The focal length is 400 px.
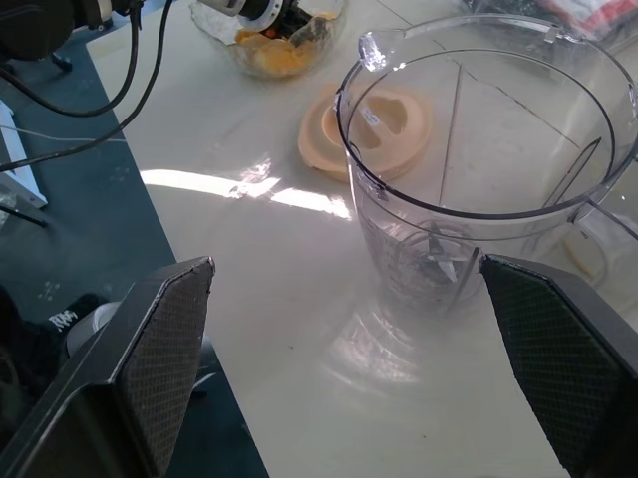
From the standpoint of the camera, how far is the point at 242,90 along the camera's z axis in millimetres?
466

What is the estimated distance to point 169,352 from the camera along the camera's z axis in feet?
0.23

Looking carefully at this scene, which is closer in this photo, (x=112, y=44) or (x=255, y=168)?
(x=255, y=168)

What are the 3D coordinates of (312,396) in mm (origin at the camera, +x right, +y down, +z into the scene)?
(-2, 117, 290)

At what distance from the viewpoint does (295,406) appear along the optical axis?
28.8 cm

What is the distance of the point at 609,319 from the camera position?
0.07m

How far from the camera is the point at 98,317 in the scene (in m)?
0.41

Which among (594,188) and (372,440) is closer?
(594,188)

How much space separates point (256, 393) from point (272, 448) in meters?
0.04

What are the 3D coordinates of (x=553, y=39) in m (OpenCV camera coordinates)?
(0.107, -0.090, 0.174)

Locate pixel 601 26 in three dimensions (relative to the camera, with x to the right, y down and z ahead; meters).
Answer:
(0.281, -0.208, 0.380)

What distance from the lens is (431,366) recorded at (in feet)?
0.94

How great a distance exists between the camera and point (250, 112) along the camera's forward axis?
446 mm

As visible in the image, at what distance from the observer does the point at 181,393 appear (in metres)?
0.08

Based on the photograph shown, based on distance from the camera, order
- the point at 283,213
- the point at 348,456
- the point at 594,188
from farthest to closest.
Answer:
the point at 283,213
the point at 348,456
the point at 594,188

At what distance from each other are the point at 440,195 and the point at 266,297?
17.8cm

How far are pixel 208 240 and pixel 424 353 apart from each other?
0.22 metres

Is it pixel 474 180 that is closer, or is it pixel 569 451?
pixel 569 451

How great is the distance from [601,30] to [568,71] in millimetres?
293

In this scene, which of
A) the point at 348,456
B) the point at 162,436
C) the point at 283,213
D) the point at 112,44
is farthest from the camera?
the point at 112,44

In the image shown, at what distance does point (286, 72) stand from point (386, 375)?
34.1 centimetres

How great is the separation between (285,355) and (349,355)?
50 mm

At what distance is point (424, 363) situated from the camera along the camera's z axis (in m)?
0.29
